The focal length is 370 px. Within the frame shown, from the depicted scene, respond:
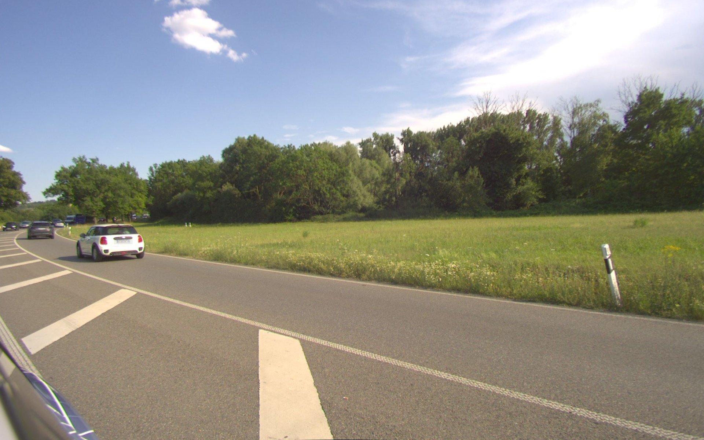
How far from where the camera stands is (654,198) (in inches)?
1386

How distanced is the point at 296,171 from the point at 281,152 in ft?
49.4

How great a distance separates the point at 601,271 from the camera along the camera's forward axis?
7.40 m

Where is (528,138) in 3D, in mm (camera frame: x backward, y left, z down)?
(-48422, -24149, -10377)

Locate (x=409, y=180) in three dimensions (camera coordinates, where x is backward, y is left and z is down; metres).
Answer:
(-52.72, -9.08, -5.34)

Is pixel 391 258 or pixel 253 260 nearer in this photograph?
pixel 391 258

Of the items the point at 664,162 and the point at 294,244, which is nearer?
the point at 294,244

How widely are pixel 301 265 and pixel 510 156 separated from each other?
45712mm

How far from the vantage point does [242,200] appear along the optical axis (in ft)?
257

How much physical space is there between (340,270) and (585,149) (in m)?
44.8

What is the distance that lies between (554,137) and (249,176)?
5639 cm

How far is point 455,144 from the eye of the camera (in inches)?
2426

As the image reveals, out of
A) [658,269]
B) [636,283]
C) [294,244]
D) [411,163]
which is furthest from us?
[411,163]

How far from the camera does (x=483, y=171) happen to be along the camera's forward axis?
166 ft

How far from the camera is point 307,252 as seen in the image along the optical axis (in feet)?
42.6

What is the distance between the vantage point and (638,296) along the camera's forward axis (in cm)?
624

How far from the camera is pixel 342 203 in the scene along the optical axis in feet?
262

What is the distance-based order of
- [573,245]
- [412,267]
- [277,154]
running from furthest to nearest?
[277,154]
[573,245]
[412,267]

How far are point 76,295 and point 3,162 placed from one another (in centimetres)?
8467

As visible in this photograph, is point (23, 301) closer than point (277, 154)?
Yes

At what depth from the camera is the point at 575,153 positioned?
44.1 m

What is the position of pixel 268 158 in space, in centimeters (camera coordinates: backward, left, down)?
(-7496, 1607, -1203)

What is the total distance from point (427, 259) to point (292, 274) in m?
3.87
